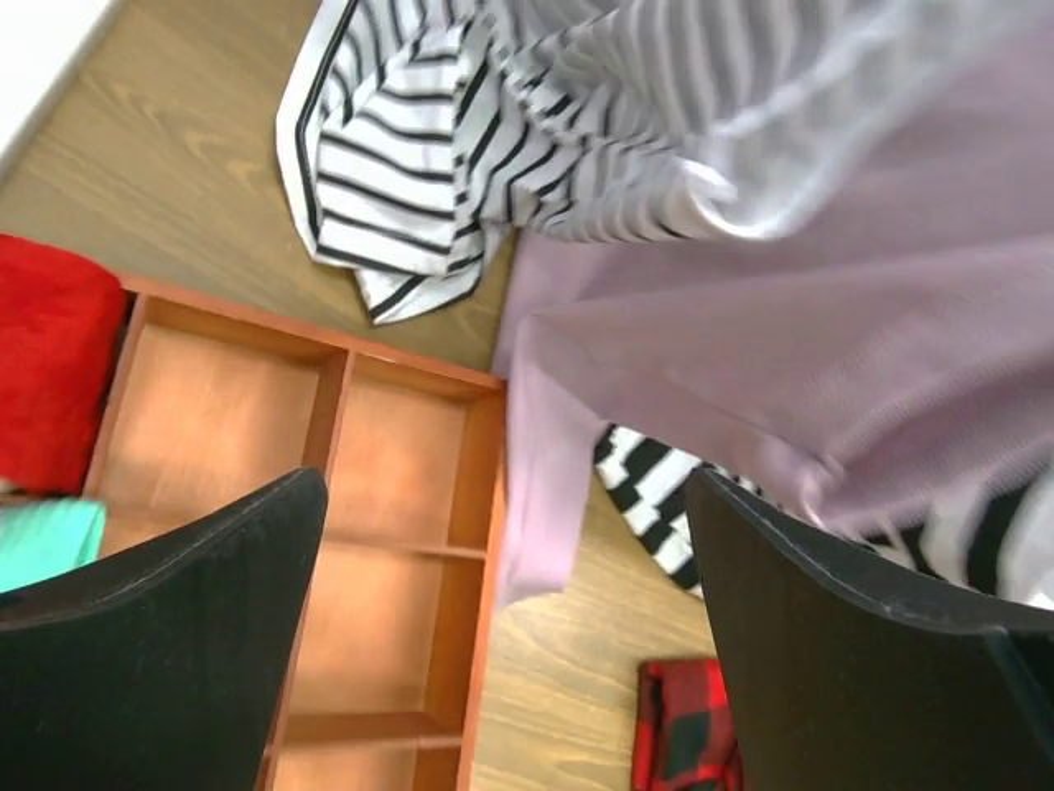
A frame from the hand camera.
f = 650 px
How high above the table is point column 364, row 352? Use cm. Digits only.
4.7
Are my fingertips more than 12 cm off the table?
Yes.
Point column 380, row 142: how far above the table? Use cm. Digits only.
3.4
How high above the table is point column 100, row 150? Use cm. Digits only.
0.0
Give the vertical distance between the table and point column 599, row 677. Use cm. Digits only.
0.0
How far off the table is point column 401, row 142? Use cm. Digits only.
3.9
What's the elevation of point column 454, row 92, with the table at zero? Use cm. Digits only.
5.9
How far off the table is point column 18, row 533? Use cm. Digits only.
7.0
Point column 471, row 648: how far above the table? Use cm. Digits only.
4.5
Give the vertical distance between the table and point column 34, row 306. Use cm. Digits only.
6.7
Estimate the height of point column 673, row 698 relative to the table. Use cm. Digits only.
2.2
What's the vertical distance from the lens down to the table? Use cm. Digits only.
32.8
